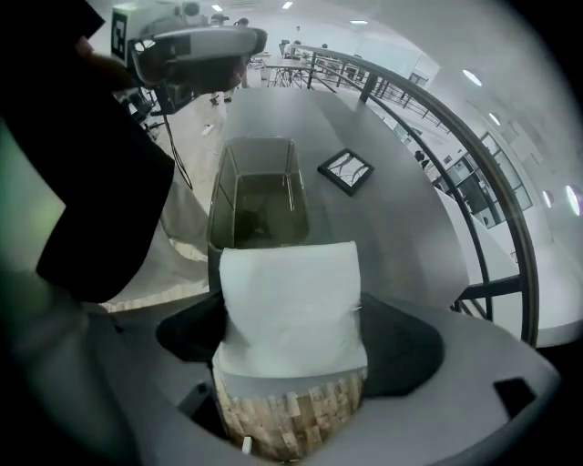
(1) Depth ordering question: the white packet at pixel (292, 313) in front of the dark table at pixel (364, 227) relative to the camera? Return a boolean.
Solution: true
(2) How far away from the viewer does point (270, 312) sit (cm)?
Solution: 6.5 centimeters
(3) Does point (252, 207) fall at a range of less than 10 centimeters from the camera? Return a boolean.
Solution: false
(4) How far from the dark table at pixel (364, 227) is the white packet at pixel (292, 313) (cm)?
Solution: 29.8 centimeters
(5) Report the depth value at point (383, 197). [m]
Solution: 0.352 meters
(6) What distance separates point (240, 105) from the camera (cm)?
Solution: 48.1 centimeters
